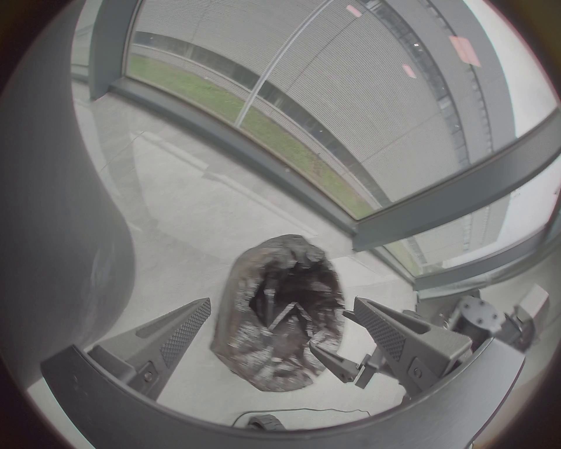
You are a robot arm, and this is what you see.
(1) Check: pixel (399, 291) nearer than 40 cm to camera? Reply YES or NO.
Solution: NO.
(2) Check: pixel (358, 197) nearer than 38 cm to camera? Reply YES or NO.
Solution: NO.
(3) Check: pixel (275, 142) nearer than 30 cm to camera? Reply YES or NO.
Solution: NO.
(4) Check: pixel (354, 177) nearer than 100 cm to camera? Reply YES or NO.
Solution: YES.
